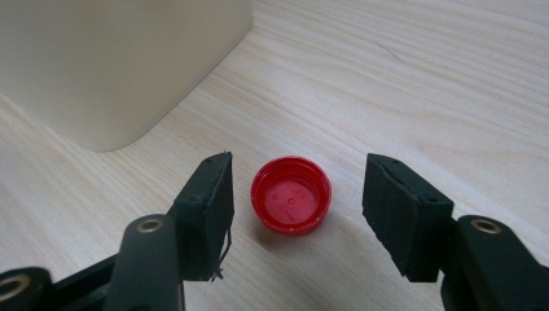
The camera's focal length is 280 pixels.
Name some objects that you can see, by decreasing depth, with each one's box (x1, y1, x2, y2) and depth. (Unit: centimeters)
- red bottle cap: [251, 157, 331, 236], 12.3 cm
- beige plastic container: [0, 0, 252, 150], 11.2 cm

